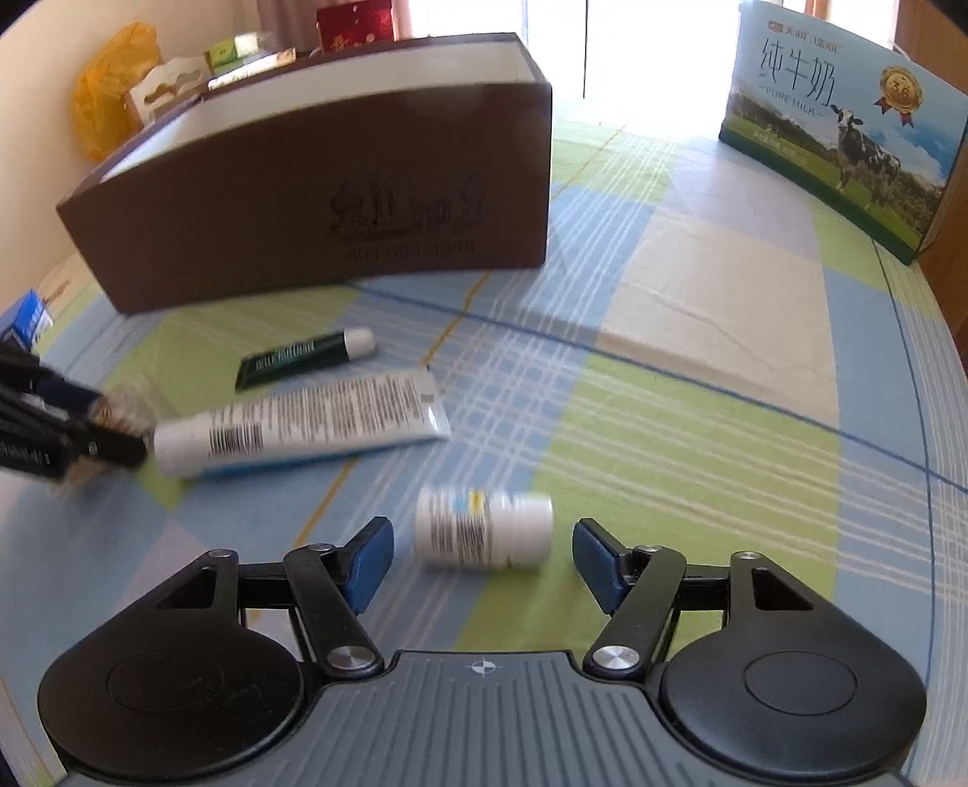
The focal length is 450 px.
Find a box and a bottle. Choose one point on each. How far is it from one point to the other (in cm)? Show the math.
Box: at (391, 157), depth ≈ 20.4 cm
Bottle: at (461, 528), depth ≈ 13.1 cm
Gap in the image plane ≈ 17.4 cm
Depth gap = 20.4 - 13.1 = 7.3 cm
Straight-line distance = √(gap in the image plane² + depth gap²) = √(17.4² + 7.3²) = 18.9 cm
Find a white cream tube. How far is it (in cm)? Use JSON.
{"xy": [391, 408], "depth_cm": 20.8}
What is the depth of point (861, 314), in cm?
24.1
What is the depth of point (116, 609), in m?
0.151
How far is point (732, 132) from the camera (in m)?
0.397
